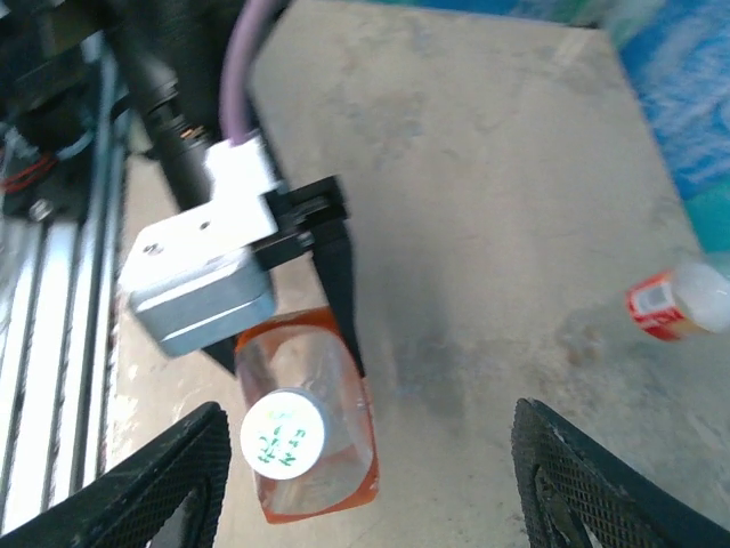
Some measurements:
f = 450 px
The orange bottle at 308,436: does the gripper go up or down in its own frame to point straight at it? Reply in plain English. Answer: It's down.
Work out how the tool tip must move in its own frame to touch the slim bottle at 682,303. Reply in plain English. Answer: You'd move 24.0 cm to the right, 10.7 cm down and 22.4 cm forward.
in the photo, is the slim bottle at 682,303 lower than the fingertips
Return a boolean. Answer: False.
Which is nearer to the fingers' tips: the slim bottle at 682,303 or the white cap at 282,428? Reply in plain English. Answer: Closer one's the white cap.
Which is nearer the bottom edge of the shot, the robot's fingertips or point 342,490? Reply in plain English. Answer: Point 342,490 is nearer the bottom of the shot than the robot's fingertips.
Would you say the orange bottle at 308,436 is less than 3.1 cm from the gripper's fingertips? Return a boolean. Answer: false
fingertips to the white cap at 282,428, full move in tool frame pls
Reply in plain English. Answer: The hand-frame displacement from the fingertips to the white cap at 282,428 is 3.0 cm to the left, 4.6 cm down and 4.1 cm forward.
